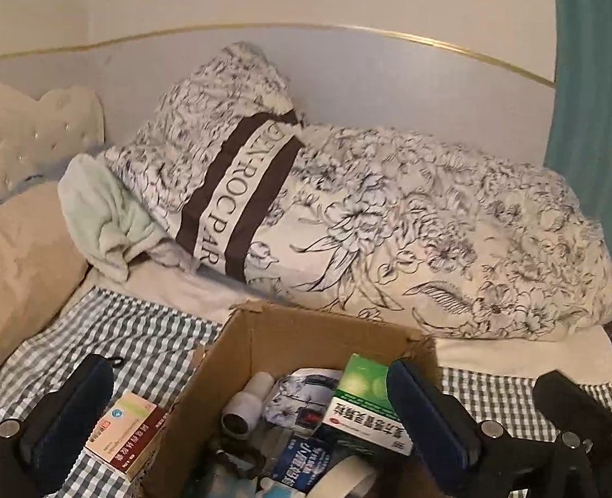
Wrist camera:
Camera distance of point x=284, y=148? Approximately 23.7in.
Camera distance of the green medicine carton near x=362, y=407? Approximately 11.0in.
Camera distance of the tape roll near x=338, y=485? Approximately 9.8in.
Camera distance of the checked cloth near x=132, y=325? Approximately 19.1in.
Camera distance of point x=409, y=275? Approximately 20.7in.
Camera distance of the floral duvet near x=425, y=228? Approximately 22.2in.
